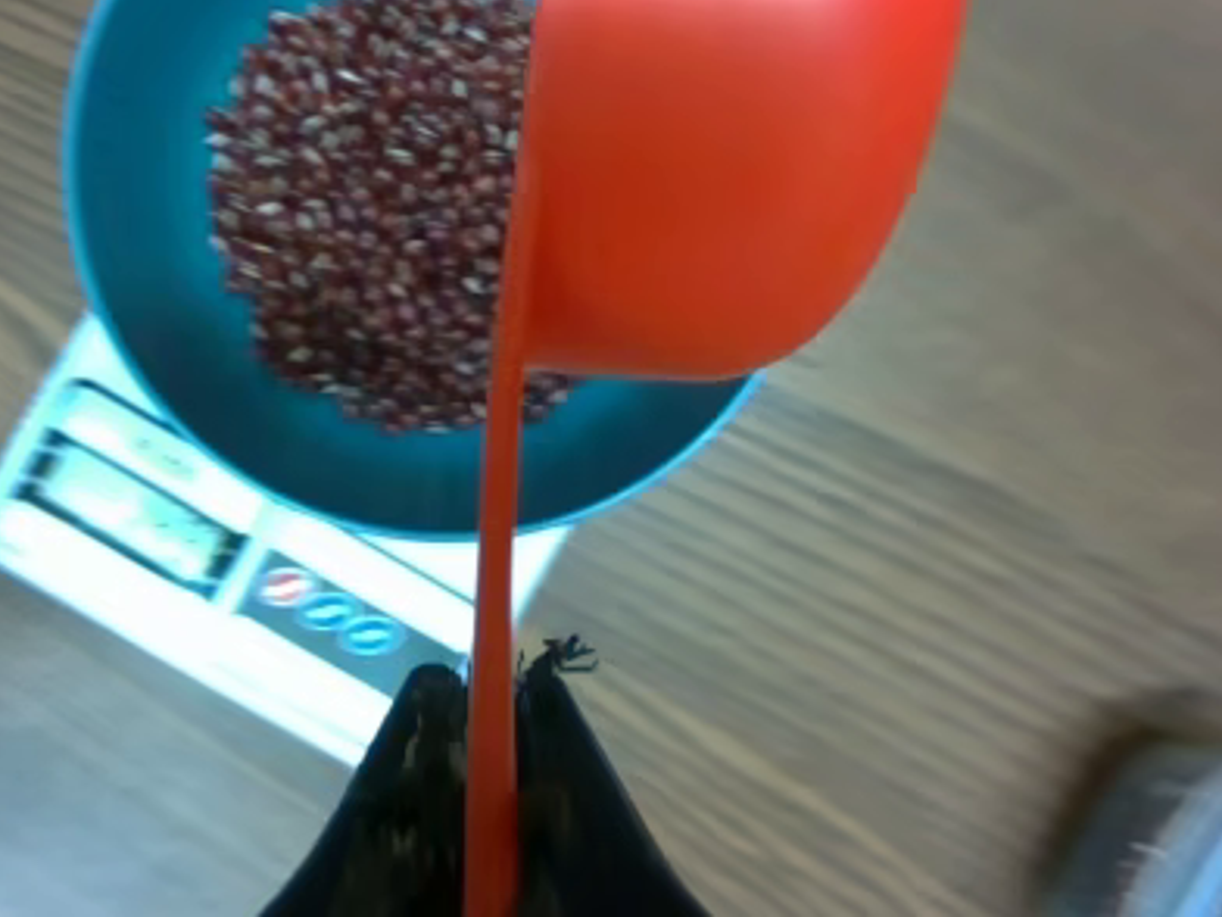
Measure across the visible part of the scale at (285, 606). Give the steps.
Actual span ≈ 13.5 cm
Edges: (20, 426), (416, 663)
Span in the image = sqrt((416 - 20)^2 + (663 - 426)^2) = 462 px
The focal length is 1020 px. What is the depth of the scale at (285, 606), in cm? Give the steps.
Depth = focal length * actual span / span in the image = 1020 * 13.5 / 462 = 29.8 cm
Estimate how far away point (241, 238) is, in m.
0.27
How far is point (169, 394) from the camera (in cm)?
22.0
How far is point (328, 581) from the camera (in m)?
0.30
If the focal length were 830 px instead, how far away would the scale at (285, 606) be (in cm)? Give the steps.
Depth = focal length * actual span / span in the image = 830 * 13.5 / 462 = 24.3 cm
